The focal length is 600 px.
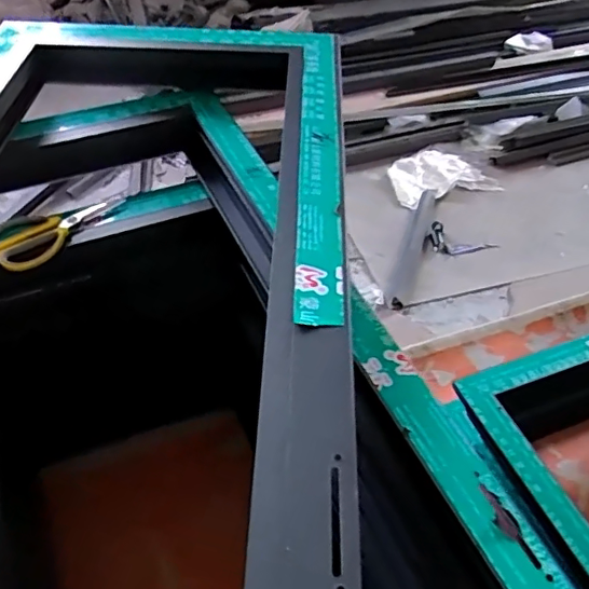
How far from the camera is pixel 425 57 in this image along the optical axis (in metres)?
1.944

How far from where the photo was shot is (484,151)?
5.426 feet

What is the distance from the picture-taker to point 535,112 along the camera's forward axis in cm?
167.5

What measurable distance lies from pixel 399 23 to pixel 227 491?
5.726 feet

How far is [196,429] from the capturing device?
1046mm

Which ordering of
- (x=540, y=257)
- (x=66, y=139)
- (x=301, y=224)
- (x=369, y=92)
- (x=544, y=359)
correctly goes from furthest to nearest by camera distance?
(x=369, y=92) > (x=540, y=257) > (x=544, y=359) > (x=66, y=139) > (x=301, y=224)

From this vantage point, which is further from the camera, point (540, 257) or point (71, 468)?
point (540, 257)

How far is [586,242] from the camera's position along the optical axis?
1424 millimetres

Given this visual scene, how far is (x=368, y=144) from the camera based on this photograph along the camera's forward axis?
1688 millimetres

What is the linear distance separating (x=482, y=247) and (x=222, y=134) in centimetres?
82.5

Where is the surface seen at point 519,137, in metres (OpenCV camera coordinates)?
(0.618, -0.431, 1.652)

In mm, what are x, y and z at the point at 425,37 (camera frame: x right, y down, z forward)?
(454, -892, 2082)

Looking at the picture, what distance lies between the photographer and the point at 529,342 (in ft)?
3.907

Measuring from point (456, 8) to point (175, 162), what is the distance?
125.2 centimetres

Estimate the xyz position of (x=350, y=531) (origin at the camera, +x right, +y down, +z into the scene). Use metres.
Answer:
(0.035, 0.149, 0.379)

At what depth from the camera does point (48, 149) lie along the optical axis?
778 millimetres

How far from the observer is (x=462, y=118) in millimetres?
1708

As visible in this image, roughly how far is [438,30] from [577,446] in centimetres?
159.7

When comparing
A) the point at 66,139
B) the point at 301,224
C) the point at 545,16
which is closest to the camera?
the point at 301,224

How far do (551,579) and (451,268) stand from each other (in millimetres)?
1013

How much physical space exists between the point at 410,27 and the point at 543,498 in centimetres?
176.9

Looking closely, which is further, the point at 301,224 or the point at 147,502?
the point at 147,502

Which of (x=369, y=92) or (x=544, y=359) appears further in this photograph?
(x=369, y=92)
